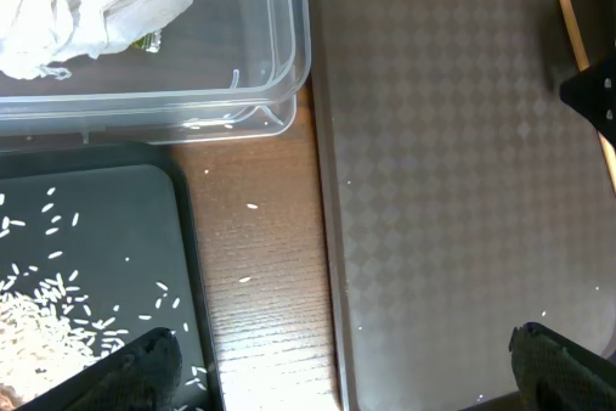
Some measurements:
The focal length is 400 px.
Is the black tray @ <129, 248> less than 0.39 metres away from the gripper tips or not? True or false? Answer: True.
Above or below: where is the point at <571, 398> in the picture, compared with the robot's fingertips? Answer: Below.
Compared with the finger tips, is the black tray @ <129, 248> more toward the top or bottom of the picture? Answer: Top.
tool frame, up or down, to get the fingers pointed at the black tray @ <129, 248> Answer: Down.
